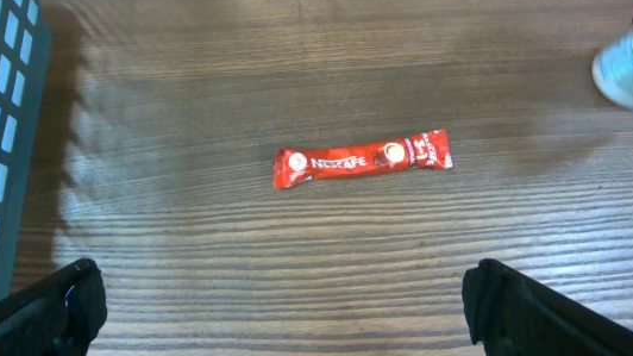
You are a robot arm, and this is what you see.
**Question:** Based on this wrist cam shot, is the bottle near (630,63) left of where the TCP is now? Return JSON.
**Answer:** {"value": false}

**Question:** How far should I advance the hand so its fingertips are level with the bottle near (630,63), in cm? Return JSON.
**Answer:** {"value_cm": 25}

